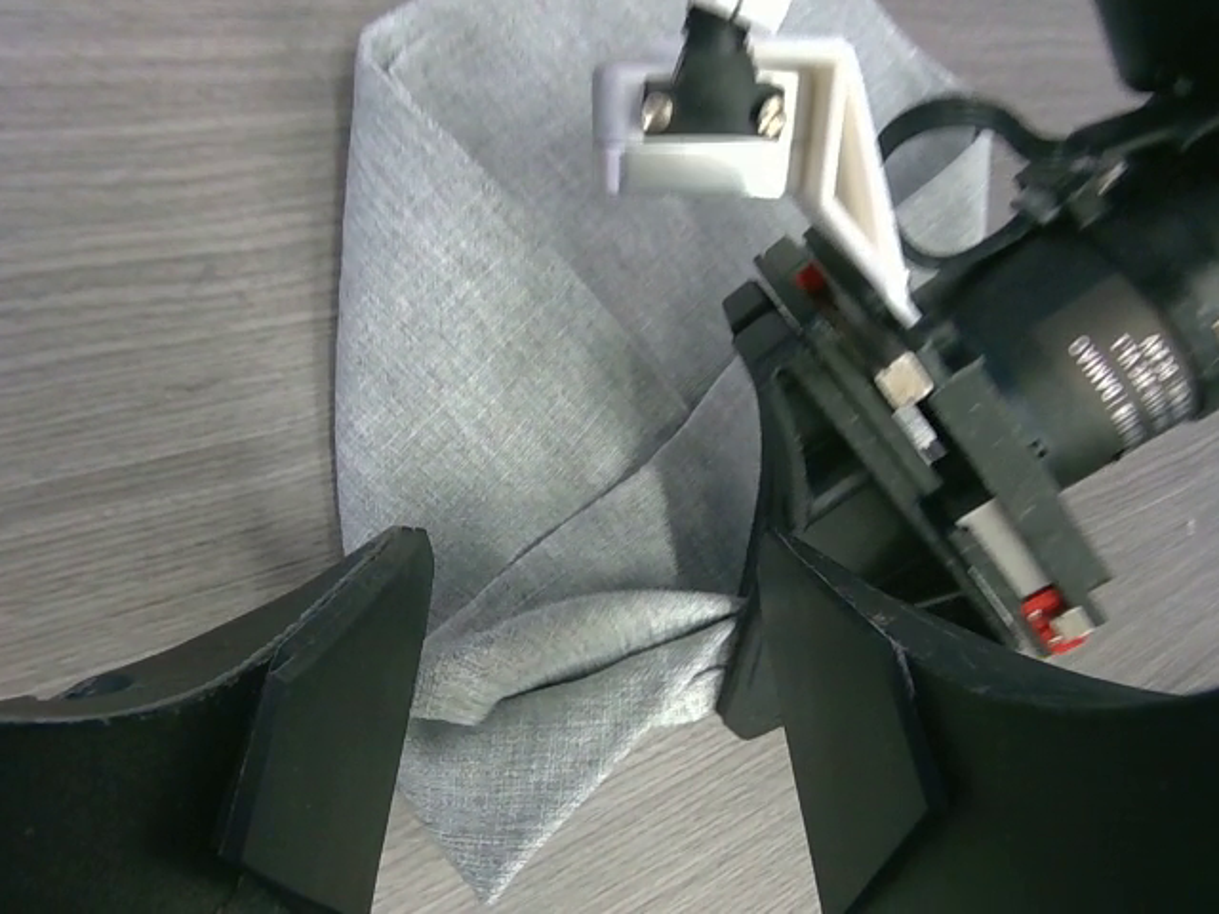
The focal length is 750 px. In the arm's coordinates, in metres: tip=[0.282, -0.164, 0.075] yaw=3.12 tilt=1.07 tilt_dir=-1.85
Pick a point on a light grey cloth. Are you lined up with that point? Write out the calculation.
Light grey cloth: pixel (543, 398)
Where the gripper would land if lowered straight down: (497, 555)
Gap right in the image: about 0.012 m
Gap up in the image: about 0.045 m
Image right, in the arm's axes = (cos(yaw), sin(yaw)) = (cos(3.12), sin(3.12)) = (-1.000, 0.022)
Image up, in the arm's axes = (-sin(yaw), cos(yaw)) = (-0.022, -1.000)
Move = gap right * image right + gap up * image up = 0.012 * (-1.000, 0.022) + 0.045 * (-0.022, -1.000) = (-0.013, -0.045) m
Target = tip + move = (0.282, -0.164) + (-0.013, -0.045) = (0.269, -0.209) m
Distance to move = sqrt((-0.013)^2 + (-0.045)^2) = 0.047 m
Lined up (within 0.02 m)? 0.047 >= 0.02, so no
